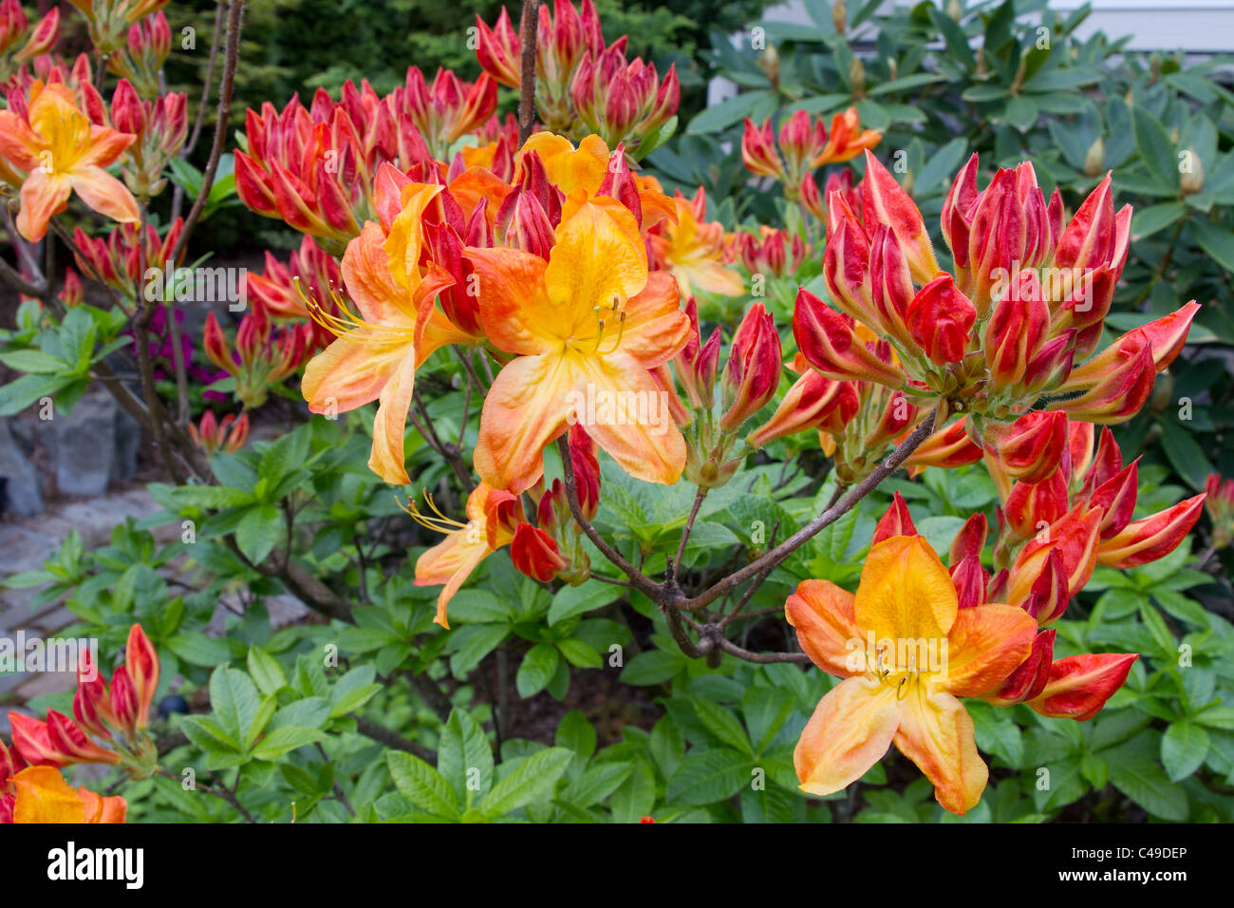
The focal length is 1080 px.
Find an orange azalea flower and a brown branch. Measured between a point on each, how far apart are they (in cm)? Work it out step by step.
Orange azalea flower: pixel (383, 331), depth ≈ 32.5 cm
Brown branch: pixel (815, 521), depth ≈ 31.6 cm
Gap across the image ≈ 14.1 cm
Depth gap = 32.5 - 31.6 = 0.9 cm
Straight-line distance = √(gap across the image² + depth gap²) = √(14.1² + 0.9²) = 14.1 cm
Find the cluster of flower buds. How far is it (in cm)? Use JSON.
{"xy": [986, 304], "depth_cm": 29.2}
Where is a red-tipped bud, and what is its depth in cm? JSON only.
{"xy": [897, 217], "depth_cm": 30.3}
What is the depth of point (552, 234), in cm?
29.1
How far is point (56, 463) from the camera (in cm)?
153.9
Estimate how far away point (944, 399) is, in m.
0.29
